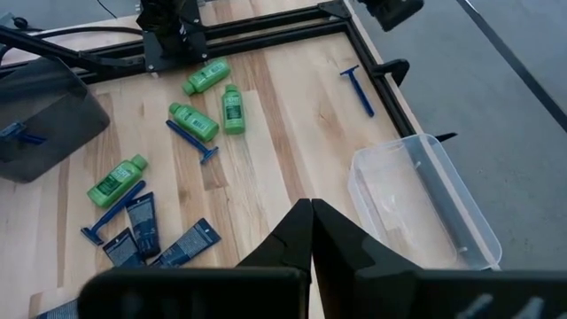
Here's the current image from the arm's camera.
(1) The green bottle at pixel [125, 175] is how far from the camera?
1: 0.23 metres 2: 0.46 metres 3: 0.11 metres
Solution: 2
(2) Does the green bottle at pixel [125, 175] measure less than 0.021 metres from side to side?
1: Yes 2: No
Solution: 2
